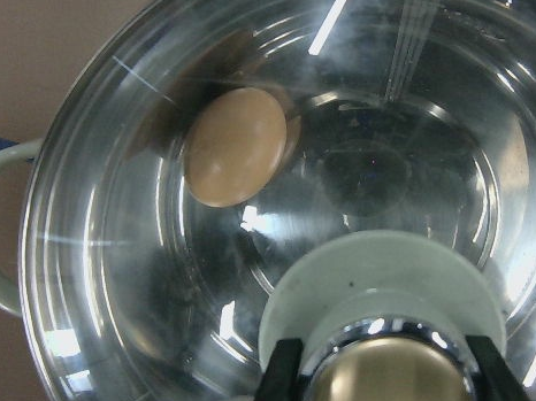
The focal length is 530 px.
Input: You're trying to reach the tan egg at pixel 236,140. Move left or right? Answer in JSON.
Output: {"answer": "left"}
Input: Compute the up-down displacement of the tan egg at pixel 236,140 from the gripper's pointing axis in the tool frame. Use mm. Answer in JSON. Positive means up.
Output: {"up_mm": 67}
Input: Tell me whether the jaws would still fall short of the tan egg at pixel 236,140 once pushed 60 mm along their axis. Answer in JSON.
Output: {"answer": true}
